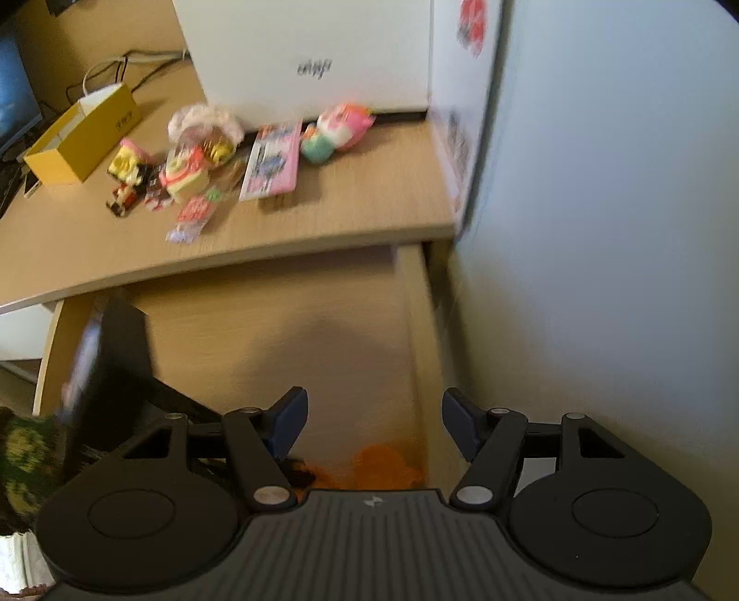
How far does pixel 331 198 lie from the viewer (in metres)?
0.261

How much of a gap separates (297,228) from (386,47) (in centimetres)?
15.8

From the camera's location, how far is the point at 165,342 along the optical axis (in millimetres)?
322

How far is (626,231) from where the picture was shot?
0.074 metres

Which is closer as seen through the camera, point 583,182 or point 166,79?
point 583,182

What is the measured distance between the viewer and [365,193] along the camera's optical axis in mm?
258

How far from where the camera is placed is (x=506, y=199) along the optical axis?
152 millimetres

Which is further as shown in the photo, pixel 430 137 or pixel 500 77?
pixel 430 137

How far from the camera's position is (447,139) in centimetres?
22.5

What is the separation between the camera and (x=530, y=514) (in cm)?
5.0

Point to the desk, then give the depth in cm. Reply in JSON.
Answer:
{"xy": [347, 208], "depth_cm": 25.4}

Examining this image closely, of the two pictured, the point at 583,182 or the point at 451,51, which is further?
the point at 451,51

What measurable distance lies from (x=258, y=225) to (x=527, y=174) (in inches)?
7.88

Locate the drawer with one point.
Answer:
(287, 323)

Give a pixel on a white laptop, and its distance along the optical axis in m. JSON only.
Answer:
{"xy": [314, 55], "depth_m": 0.198}

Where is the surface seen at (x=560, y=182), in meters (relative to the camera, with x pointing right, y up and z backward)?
(0.069, 0.052, -0.103)

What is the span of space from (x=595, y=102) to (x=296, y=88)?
0.236 m

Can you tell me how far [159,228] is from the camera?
0.882 ft

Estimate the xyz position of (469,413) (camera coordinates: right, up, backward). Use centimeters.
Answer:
(3.1, -2.7, -10.3)

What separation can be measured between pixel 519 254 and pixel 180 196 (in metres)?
0.266
